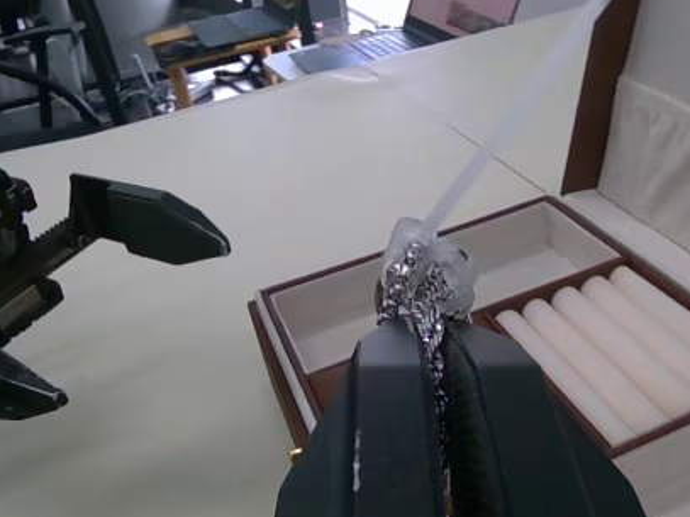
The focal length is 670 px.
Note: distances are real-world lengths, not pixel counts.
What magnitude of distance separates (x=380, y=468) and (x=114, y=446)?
288 millimetres

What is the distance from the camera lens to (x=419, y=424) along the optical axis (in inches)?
2.64

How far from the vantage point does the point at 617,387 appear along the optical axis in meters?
0.226

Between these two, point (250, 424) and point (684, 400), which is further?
point (250, 424)

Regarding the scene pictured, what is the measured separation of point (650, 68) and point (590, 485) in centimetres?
27.8

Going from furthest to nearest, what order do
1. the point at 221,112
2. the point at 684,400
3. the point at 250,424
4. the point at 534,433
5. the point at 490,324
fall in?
the point at 221,112
the point at 250,424
the point at 490,324
the point at 684,400
the point at 534,433

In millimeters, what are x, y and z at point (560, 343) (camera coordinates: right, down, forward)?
(82, 33, 248)

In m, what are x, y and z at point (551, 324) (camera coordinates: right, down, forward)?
(0.082, 0.027, 0.258)

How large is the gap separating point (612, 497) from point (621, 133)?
0.287 m

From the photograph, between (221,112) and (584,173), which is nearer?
(584,173)

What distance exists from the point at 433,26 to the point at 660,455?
44.41 inches

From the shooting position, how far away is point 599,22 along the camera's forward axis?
11.78 inches

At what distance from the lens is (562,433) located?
2.67 inches

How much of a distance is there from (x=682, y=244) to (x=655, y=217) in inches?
0.77

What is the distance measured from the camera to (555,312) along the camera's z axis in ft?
0.865

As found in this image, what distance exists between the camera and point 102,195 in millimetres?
244

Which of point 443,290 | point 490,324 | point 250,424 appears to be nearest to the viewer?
point 443,290

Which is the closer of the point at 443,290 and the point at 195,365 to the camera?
the point at 443,290

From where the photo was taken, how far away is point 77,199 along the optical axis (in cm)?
24.4

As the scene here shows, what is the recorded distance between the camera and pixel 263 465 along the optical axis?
0.965 feet

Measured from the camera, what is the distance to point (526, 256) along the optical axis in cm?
33.9

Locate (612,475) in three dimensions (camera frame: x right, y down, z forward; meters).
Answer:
(0.027, 0.022, 0.065)

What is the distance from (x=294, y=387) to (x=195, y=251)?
6.4 cm
